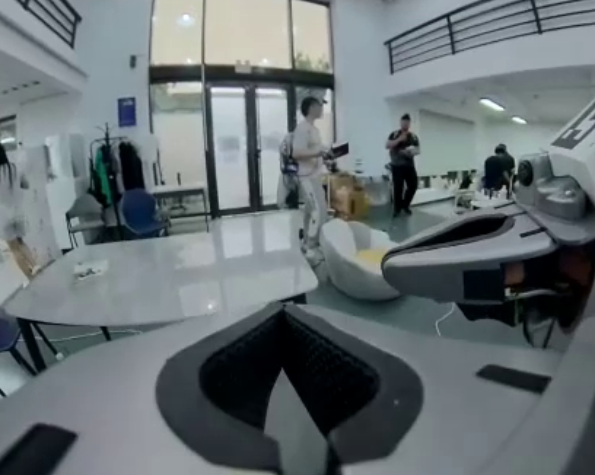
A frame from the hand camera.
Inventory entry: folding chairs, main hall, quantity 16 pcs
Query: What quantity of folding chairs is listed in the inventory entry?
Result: The entry lists 16 pcs of folding chairs.
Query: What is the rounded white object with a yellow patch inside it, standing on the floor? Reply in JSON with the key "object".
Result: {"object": "chair"}
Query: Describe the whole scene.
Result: The view looks out over a grey and black gripper into a tall white room with large windows and upper railings. A glossy white table stands on the left, with chairs and a rack of clothes behind it. A person in light clothing and another in dark clothing stand further back, and someone else is at the right near a cluttered table.
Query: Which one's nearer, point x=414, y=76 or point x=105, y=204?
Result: Point x=105, y=204, I think.
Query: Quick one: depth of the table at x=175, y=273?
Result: Roughly 2.6 ft from the viewpoint.
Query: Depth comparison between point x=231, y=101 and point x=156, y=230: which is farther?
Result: Point x=231, y=101 is deeper.
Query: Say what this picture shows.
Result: A robot's gripper is seen up close in a bright, high-ceilinged room with tables, chairs and a few people in the background.
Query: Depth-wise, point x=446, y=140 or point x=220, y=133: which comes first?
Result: It's point x=220, y=133.
